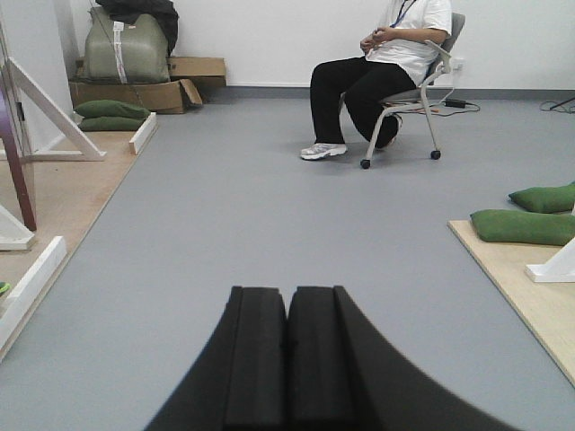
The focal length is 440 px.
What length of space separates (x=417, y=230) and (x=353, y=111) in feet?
2.870

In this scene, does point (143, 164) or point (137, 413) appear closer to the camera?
point (137, 413)

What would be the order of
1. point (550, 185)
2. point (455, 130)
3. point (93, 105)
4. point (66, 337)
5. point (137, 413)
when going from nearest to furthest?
point (137, 413)
point (66, 337)
point (550, 185)
point (93, 105)
point (455, 130)

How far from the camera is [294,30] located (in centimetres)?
378.9

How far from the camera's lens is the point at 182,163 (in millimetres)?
2597

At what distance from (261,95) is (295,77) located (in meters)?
0.340

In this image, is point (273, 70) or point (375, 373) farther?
point (273, 70)

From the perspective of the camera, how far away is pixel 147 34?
11.074 feet

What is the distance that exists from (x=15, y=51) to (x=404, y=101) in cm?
211.0

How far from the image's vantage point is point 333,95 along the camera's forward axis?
2659 mm

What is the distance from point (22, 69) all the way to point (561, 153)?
3245 mm

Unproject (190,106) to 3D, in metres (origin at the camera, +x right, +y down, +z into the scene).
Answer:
(-0.793, -0.794, 3.723)

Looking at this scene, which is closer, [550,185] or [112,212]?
[112,212]

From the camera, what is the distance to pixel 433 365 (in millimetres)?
1272

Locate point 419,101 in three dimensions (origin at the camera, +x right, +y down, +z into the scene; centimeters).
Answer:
(75.8, -57.2, 254.0)

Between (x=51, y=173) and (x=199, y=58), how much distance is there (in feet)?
5.702

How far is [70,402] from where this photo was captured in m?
1.126

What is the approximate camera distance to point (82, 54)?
377.9 cm

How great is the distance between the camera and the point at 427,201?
2.228m

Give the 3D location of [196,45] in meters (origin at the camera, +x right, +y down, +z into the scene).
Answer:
(-0.766, -1.337, 3.821)

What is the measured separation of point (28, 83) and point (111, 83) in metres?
1.034

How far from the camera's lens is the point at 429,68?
255.1cm

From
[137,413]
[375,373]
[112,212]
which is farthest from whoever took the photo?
[112,212]
